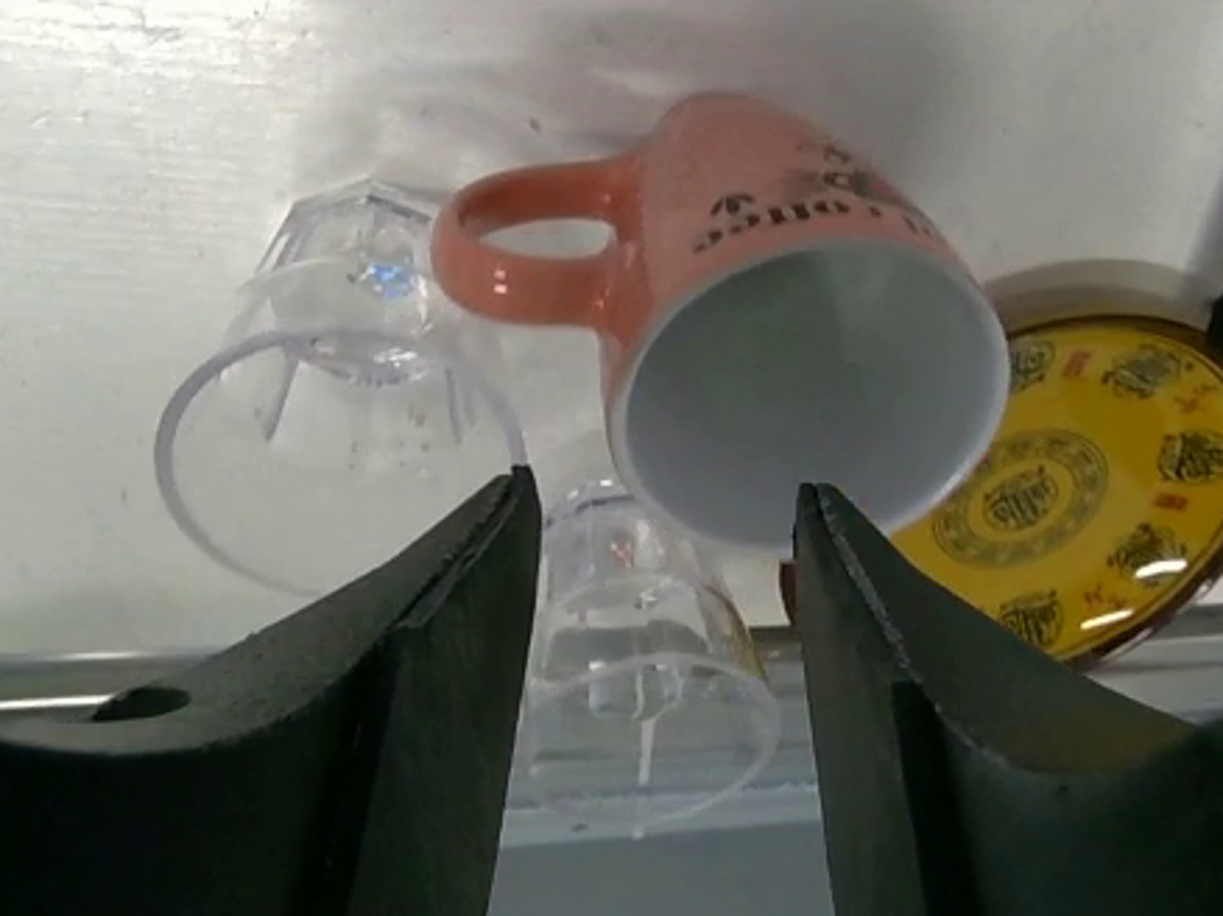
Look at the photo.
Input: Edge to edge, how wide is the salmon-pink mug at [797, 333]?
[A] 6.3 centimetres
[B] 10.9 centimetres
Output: A
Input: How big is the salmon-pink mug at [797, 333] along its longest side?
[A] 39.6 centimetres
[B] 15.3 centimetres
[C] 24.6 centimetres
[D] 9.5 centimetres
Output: D
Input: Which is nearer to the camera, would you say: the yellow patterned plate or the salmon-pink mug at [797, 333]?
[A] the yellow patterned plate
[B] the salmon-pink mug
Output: B
